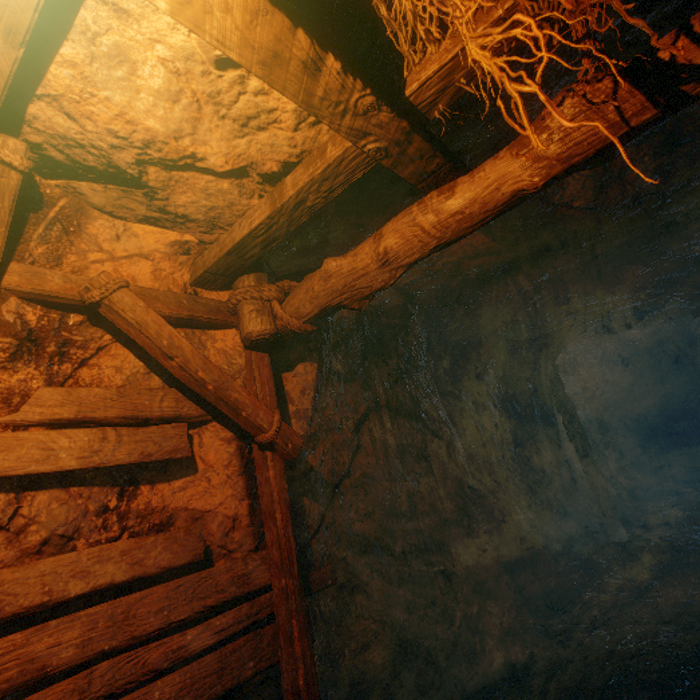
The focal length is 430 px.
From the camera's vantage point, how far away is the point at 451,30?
200 centimetres

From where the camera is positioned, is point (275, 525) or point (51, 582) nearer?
point (51, 582)

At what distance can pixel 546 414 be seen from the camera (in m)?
10.2

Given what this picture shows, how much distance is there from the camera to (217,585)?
10.0 feet

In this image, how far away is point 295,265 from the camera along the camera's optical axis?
4.36m

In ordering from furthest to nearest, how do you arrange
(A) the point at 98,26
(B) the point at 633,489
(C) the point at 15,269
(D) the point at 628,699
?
(B) the point at 633,489 → (D) the point at 628,699 → (C) the point at 15,269 → (A) the point at 98,26

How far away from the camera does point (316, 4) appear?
199 centimetres

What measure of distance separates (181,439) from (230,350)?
2.77ft

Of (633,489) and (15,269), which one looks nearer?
(15,269)

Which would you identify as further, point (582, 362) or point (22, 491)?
point (582, 362)

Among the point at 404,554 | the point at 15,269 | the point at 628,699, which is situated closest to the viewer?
the point at 15,269

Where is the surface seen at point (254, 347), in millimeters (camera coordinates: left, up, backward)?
(800, 32, -3633)

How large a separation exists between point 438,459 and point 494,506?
1.59 meters

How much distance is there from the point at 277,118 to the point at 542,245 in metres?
3.59

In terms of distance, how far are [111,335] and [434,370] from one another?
18.5 ft

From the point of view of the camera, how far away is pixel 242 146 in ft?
8.84

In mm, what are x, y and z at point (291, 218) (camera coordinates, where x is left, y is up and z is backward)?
(411, 926, -2968)

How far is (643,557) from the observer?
7529 millimetres

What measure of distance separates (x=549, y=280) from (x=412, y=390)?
9.11ft

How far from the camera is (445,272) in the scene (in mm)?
5206

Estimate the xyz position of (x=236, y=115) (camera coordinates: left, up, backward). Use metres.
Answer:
(0.68, 1.41, -2.52)

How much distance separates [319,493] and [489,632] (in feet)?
9.27

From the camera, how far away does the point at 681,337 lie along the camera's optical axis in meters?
12.4
